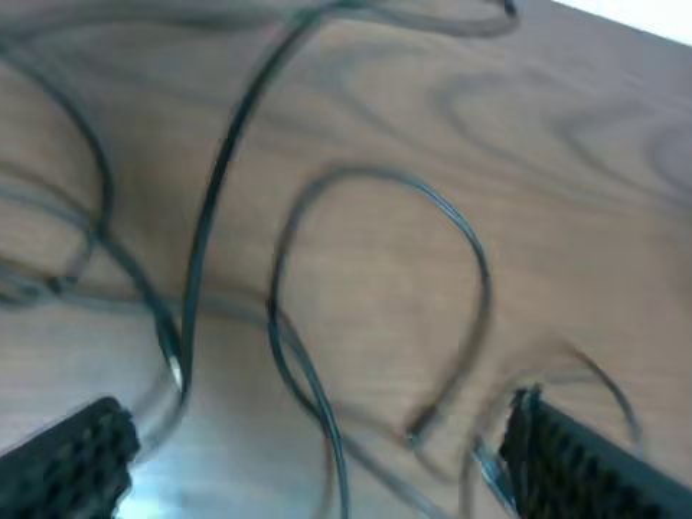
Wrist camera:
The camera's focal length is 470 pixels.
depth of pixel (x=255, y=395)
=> around 263 mm
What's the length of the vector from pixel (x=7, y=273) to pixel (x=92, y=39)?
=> around 129 mm
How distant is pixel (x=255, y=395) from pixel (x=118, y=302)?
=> around 90 mm
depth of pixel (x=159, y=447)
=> around 242 mm
